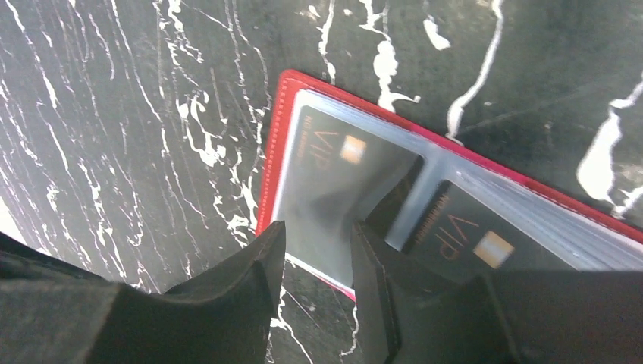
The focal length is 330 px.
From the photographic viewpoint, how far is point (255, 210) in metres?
0.195

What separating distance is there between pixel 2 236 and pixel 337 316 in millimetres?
180

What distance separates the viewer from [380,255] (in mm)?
97

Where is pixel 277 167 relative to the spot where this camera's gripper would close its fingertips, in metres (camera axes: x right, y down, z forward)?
(-0.015, -0.027, 0.019)

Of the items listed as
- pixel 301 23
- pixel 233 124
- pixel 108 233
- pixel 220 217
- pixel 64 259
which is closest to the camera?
pixel 301 23

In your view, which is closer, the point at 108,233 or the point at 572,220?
the point at 572,220

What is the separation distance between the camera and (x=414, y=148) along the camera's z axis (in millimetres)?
124

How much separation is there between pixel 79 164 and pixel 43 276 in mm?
181

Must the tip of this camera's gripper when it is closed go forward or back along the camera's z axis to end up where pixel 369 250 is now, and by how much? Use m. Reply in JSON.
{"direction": "back", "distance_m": 0.047}

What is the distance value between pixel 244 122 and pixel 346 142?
0.201 feet

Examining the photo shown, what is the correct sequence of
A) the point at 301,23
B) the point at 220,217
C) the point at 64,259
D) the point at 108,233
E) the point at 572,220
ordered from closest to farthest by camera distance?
1. the point at 572,220
2. the point at 301,23
3. the point at 220,217
4. the point at 108,233
5. the point at 64,259

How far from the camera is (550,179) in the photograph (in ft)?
0.351

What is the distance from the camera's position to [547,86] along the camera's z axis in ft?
0.320

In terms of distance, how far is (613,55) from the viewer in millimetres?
87

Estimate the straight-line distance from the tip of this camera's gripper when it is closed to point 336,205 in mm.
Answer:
17

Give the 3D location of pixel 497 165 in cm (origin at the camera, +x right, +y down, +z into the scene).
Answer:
(6.1, -0.7, 11.4)

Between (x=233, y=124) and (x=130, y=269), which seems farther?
(x=130, y=269)

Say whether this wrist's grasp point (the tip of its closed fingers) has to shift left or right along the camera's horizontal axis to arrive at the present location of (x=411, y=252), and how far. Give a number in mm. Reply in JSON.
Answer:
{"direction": "right", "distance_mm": 47}

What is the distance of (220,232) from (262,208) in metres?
0.053

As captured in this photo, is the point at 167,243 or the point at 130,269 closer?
the point at 167,243

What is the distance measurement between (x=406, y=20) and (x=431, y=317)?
99 mm

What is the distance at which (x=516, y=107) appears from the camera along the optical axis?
104 mm

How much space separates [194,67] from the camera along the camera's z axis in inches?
6.81

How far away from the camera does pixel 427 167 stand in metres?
0.125

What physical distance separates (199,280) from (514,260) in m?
0.109

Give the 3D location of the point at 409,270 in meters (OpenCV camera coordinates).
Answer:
(0.023, 0.022, 0.086)

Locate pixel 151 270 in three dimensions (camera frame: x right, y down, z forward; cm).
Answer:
(-16.9, 8.4, 32.2)
